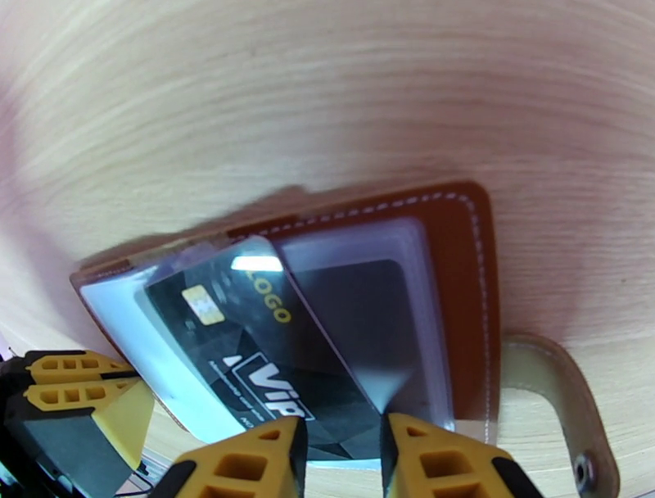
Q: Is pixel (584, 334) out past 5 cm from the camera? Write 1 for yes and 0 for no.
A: 1
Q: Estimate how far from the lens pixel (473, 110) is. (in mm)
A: 54 mm
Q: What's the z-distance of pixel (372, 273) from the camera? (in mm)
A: 73 mm
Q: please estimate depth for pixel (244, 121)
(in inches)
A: 2.6 in
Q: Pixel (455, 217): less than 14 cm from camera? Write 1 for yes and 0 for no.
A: 1
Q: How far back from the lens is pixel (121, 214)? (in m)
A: 0.091 m
